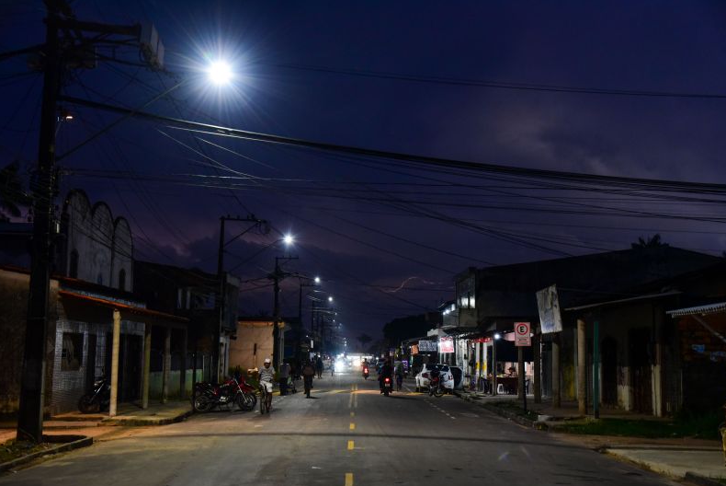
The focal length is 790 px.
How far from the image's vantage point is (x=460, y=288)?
6623cm

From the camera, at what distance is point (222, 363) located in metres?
59.9

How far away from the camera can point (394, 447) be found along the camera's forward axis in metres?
17.0

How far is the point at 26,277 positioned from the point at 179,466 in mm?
11656

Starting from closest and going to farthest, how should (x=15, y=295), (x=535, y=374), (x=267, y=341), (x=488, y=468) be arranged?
(x=488, y=468) → (x=15, y=295) → (x=535, y=374) → (x=267, y=341)

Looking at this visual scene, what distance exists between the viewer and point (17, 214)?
45.0 m

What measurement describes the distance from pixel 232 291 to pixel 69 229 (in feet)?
104

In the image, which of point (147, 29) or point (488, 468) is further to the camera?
point (147, 29)

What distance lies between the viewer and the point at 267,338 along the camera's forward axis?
73.3 meters

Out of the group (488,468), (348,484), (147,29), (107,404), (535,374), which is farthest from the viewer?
(535,374)

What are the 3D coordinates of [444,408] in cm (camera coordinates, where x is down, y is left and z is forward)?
(694, -342, 3323)

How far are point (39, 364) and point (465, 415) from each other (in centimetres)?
1642

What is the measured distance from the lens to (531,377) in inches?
1977

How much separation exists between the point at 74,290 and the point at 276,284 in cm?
3102

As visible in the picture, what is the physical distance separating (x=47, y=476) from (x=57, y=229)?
624 centimetres

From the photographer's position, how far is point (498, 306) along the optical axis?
59065 millimetres

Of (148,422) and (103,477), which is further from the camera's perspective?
(148,422)

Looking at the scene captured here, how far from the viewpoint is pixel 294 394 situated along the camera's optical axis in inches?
1698

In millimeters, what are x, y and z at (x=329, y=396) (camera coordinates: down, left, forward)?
(7897, 1730, 40776)

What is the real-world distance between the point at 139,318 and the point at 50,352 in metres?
3.37

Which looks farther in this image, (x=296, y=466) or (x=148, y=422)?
(x=148, y=422)

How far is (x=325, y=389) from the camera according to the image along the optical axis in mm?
50401

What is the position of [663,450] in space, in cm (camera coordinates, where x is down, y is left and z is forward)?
(474, -686, 1806)
